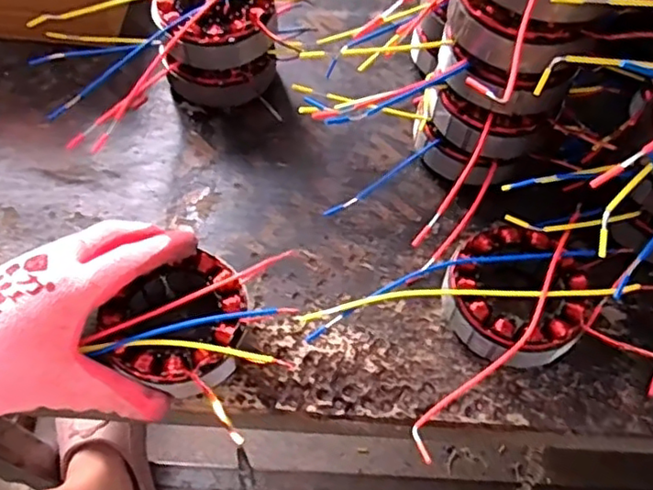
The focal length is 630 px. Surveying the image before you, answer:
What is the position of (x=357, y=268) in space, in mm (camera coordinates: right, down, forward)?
(21, 16, 427)

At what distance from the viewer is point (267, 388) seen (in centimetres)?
38.0

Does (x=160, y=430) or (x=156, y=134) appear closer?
(x=156, y=134)

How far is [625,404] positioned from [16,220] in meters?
0.41

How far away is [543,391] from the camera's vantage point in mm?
383

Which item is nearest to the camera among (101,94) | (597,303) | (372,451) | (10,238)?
(597,303)

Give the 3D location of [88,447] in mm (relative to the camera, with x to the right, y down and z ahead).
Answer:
(-252, 214, 662)

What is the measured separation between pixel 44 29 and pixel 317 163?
0.802 feet

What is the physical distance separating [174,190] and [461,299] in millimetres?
217

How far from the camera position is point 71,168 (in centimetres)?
45.7

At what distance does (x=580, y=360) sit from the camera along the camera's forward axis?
0.40 m

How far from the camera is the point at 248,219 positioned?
0.44 meters

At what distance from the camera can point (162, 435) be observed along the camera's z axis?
89.7 cm

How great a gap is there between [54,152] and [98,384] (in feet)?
0.68

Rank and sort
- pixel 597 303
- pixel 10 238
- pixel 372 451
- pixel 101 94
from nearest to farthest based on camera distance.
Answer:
pixel 597 303 → pixel 10 238 → pixel 101 94 → pixel 372 451

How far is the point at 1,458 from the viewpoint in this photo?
1.916ft

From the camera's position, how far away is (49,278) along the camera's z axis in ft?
1.05

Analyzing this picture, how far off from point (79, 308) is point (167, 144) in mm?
188

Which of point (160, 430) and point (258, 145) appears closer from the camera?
point (258, 145)

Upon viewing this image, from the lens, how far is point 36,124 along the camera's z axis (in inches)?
18.75

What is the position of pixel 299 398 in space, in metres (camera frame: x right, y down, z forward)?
(-0.016, 0.093, 0.379)

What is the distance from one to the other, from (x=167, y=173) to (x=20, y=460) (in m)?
0.35

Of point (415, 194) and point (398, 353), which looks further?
point (415, 194)
